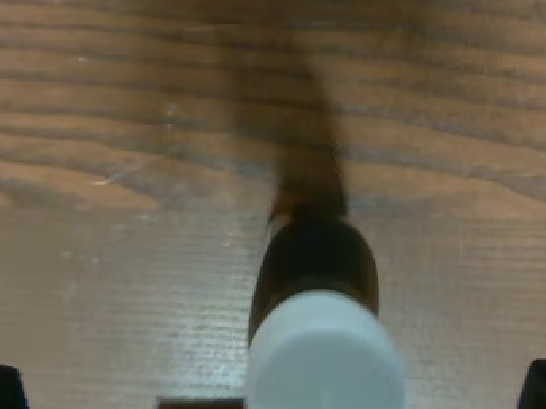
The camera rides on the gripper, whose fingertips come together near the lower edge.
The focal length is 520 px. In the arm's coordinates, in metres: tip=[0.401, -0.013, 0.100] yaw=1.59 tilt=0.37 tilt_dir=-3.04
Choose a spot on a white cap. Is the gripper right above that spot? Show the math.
White cap: at (326, 366)
Spot straight below the gripper: (254, 390)
Error right in the picture ≈ 0.013 m
Error up in the picture ≈ 0.007 m
Picture right, in the arm's axes = (cos(yaw), sin(yaw)) = (cos(1.59), sin(1.59)) = (-0.019, 1.000)
Picture up, in the arm's axes = (-sin(yaw), cos(yaw)) = (-1.000, -0.019)
Move = error right · picture right + error up · picture up = 0.013 · (-0.019, 1.000) + 0.007 · (-1.000, -0.019) = (-0.007, 0.013) m
Goal = tip + move = (0.401, -0.013) + (-0.007, 0.013) = (0.394, 0.000) m
Distance to move = √((-0.007)² + 0.013²) = 0.015 m
Lined up (within 0.02 m)? 0.015 < 0.02, so yes
